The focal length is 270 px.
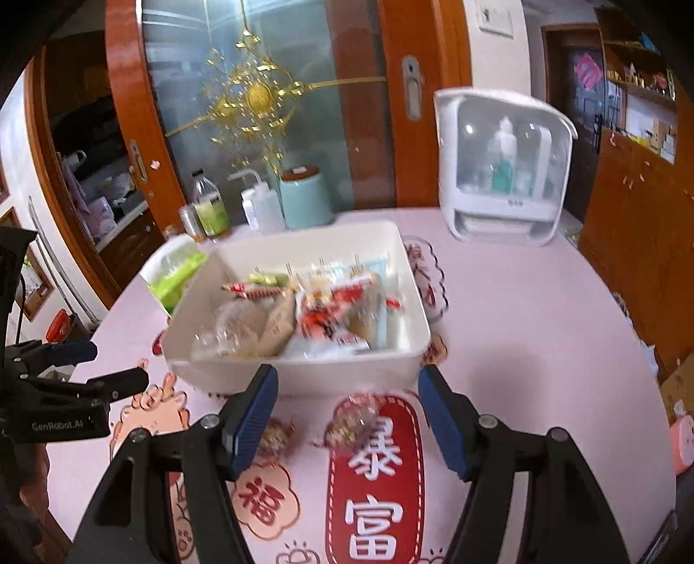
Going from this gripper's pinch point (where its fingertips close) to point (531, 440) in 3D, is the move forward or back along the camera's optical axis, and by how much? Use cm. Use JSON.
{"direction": "back", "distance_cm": 6.3}

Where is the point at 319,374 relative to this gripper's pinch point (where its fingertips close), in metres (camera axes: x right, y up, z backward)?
(-0.028, -0.037, -0.120)

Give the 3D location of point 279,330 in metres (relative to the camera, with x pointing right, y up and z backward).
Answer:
(-0.074, -0.034, -0.280)

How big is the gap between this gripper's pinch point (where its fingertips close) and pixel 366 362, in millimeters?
107

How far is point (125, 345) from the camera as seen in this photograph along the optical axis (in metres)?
0.386

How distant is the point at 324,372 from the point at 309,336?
0.037 m

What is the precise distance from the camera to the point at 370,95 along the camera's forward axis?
0.459 metres

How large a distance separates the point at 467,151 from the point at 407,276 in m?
0.264

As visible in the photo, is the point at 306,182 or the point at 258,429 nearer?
the point at 258,429

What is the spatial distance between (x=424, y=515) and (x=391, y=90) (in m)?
0.703

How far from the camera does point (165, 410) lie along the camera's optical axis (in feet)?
0.935

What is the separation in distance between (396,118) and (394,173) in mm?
142

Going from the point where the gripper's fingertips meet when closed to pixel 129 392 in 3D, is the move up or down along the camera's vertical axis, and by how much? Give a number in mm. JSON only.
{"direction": "down", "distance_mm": 24}

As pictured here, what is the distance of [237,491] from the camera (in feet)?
0.689

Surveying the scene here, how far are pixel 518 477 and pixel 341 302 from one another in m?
0.266

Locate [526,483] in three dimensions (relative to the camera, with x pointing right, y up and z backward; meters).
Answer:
(0.184, -0.190, -0.174)

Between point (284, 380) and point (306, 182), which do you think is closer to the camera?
point (284, 380)

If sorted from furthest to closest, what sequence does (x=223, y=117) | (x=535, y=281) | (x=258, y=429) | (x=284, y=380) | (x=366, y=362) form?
(x=223, y=117) > (x=535, y=281) > (x=284, y=380) > (x=366, y=362) > (x=258, y=429)

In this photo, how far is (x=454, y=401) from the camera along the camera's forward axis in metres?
0.088

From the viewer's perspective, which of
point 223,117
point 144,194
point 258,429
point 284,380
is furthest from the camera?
point 144,194

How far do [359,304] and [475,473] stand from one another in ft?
0.710

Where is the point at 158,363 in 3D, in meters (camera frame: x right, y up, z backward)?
(-0.314, -0.108, -0.349)

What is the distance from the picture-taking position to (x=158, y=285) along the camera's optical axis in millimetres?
393

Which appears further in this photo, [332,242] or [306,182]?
[306,182]

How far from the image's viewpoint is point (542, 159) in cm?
32.3

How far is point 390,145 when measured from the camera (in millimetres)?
539

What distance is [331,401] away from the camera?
286mm
